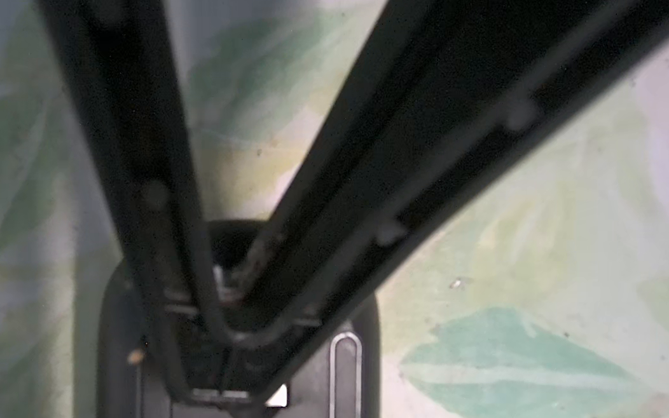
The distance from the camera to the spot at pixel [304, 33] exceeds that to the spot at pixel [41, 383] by 2.6 centimetres.
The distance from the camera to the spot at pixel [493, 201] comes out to 10.9 centimetres.
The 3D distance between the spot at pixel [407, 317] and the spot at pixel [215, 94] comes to 6.3 centimetres.
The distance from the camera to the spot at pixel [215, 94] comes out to 9.6 centimetres.
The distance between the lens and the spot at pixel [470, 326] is 10.4 centimetres.
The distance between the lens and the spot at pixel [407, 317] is 10.0 centimetres.
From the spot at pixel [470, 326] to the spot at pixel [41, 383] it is 9.6 centimetres.
